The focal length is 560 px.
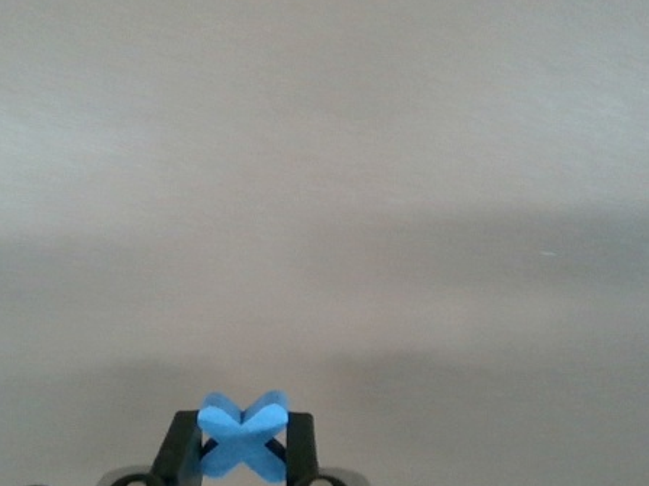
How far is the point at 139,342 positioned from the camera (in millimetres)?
233

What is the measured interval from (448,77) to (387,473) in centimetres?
16.6

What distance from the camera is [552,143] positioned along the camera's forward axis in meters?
0.230

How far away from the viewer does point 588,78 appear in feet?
0.747

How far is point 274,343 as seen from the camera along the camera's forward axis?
235 mm

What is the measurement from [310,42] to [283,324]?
4.52 inches

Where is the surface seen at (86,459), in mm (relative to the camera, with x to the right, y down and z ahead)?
(-105, 96, 237)

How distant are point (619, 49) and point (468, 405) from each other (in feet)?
0.502

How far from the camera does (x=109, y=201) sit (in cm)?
22.8

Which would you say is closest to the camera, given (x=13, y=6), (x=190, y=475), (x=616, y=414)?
(x=190, y=475)

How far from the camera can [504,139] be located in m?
0.229

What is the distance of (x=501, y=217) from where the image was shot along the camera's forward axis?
232 millimetres

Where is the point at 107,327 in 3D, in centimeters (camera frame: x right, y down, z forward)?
(-9.3, 3.6, 23.2)

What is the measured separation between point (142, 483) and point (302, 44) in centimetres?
17.3

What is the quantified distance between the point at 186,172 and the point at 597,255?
170mm

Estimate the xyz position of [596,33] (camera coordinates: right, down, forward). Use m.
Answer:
(0.104, -0.081, 0.226)

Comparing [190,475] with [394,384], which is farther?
[394,384]

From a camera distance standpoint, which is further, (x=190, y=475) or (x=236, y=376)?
(x=236, y=376)

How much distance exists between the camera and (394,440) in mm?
239

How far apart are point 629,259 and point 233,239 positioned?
159 millimetres

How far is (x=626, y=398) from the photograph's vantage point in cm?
24.0

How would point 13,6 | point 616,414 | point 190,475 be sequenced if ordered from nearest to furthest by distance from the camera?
1. point 190,475
2. point 13,6
3. point 616,414
